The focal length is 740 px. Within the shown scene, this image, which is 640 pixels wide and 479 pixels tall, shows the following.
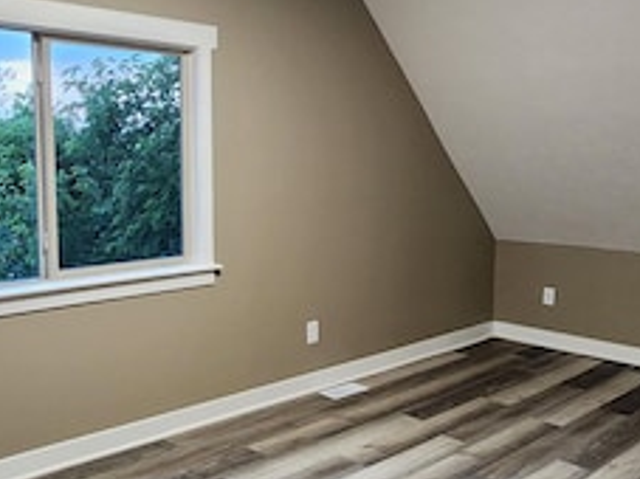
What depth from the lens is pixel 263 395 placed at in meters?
3.83

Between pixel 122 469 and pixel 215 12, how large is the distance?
206 centimetres

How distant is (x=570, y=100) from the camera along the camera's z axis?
390 cm

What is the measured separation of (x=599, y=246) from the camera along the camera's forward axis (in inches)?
191

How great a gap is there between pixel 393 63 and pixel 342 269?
4.09 feet

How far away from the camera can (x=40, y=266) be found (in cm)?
307

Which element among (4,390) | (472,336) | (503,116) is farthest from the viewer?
(472,336)

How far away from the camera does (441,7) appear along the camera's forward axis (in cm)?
387

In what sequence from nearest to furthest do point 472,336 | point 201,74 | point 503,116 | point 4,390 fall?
point 4,390 < point 201,74 < point 503,116 < point 472,336

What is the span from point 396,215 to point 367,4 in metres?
1.24

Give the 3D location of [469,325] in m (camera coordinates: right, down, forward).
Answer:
(1.02, 0.59, 5.16)

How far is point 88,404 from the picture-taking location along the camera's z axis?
123 inches

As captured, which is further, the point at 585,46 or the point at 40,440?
the point at 585,46

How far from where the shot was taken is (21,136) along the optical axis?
9.73 ft

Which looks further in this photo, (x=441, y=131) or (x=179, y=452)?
(x=441, y=131)

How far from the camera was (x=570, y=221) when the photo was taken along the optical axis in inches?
189

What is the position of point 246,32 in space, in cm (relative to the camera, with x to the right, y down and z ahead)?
(-36, -100, 356)

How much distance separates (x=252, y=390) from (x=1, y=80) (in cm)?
189

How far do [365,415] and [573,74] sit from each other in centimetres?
200

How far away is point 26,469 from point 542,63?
3051 millimetres

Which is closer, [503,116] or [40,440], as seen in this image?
[40,440]

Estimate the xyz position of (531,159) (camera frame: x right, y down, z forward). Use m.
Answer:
(1.25, -0.48, 4.46)

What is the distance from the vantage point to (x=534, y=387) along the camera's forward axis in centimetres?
423
